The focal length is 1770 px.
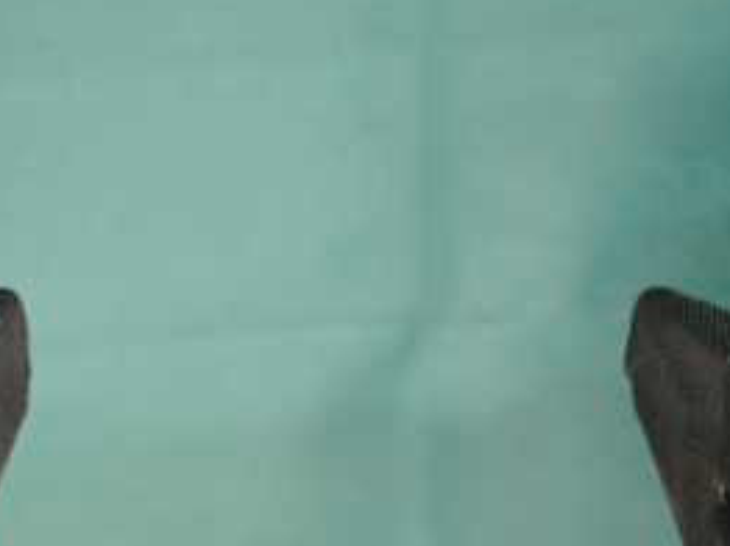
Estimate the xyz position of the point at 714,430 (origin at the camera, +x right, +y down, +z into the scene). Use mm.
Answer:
(27, 12, 141)

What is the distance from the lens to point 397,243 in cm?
43.4

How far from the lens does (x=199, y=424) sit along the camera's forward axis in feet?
1.486

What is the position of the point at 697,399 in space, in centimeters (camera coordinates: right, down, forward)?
(2.7, 1.0, 14.4)

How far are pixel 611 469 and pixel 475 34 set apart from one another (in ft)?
0.422

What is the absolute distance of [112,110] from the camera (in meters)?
0.411

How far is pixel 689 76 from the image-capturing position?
420 mm

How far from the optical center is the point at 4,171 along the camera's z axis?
415 mm

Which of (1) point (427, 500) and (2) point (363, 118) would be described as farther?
(1) point (427, 500)

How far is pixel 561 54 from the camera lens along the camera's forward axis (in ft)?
1.362

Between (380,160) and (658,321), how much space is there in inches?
10.66

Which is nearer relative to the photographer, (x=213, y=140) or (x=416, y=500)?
(x=213, y=140)

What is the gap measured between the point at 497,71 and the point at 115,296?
0.108 metres

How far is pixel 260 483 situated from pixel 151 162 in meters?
0.095

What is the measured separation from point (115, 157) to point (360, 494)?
0.115 meters

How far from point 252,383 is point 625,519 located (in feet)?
0.360

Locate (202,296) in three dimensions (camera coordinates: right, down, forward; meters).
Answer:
(-0.040, 0.006, 0.436)

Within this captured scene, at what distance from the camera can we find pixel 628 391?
1.509ft

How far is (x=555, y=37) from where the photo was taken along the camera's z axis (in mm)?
413

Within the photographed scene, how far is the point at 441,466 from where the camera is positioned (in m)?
0.465
